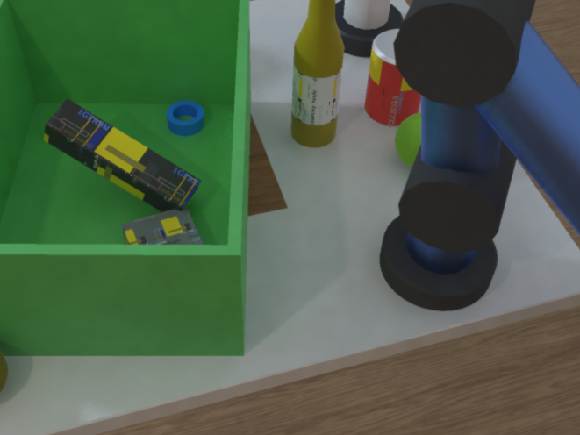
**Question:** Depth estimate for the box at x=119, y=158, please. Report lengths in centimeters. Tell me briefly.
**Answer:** 87.4 centimetres, roughly.

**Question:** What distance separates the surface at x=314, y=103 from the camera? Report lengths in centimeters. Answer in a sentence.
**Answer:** The depth is 94.4 centimetres.

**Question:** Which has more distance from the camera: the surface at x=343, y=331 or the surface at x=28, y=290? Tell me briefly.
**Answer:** Farther: the surface at x=343, y=331

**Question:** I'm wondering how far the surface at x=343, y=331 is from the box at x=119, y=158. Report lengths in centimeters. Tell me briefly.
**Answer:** About 31.9 centimetres, straight-line.

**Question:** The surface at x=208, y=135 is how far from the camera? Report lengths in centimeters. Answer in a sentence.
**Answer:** It's roughly 100.6 centimetres from the lens.

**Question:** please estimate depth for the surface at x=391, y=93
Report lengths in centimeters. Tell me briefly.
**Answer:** Depth: 98.4 centimetres.

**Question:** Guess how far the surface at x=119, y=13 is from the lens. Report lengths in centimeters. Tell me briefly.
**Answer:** Somewhere near 93.4 centimetres.

